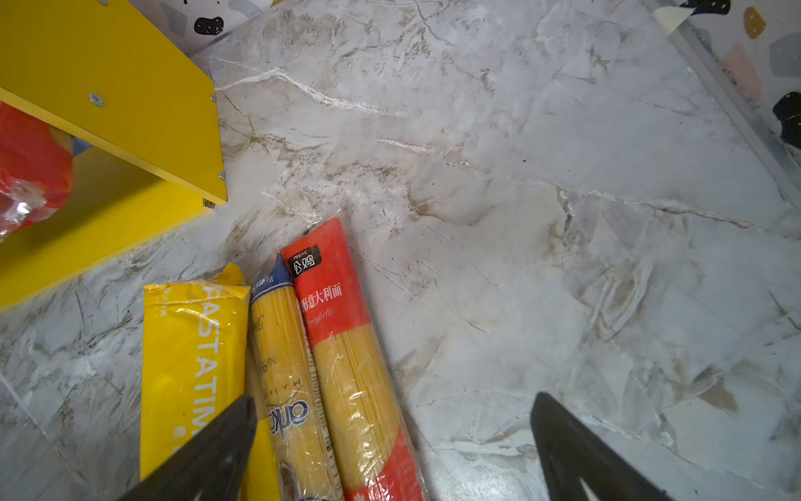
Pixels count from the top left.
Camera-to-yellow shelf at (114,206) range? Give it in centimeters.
Around 40.4 cm
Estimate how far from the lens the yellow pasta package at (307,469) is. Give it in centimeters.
Around 21.9 cm
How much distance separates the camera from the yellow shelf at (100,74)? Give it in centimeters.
Around 25.9 cm
